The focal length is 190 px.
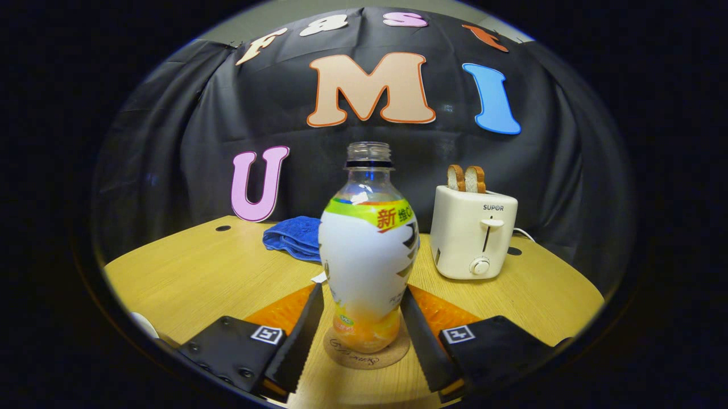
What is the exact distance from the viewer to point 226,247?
39.1 centimetres

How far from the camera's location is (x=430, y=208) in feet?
1.714

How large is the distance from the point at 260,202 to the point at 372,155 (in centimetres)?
63.4

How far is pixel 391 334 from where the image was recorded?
131 millimetres

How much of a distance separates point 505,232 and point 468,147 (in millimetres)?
340

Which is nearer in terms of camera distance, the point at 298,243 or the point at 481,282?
the point at 481,282

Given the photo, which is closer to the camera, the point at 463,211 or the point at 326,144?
the point at 463,211

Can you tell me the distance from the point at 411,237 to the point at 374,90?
0.556 meters

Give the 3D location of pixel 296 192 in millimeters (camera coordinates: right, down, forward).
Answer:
(-232, -60, 576)

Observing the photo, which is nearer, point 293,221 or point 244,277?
point 244,277

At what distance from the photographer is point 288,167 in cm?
55.2

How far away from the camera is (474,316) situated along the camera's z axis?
3.09 inches

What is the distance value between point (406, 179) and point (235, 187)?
0.642 metres

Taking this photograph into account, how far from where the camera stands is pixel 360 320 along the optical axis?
11.4cm

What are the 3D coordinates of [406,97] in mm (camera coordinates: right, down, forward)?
(123, -377, 441)

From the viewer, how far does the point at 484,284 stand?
0.848 feet

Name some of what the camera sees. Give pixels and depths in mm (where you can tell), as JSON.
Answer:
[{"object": "white toaster", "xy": [475, 232], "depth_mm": 249}, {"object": "folded blue towel", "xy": [293, 237], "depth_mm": 398}, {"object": "cork coaster", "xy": [367, 350]}, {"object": "water bottle", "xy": [368, 255]}]

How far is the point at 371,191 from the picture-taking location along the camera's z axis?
3.91 inches
